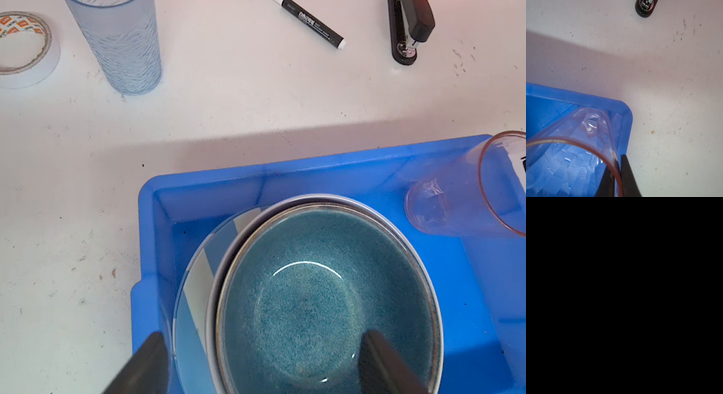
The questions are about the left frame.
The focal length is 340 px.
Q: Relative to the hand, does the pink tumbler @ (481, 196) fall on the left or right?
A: Easy: right.
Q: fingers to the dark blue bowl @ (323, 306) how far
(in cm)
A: About 18.4 centimeters straight-line.
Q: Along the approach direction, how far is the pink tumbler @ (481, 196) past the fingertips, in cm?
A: 16.7 centimeters in the pointing direction.
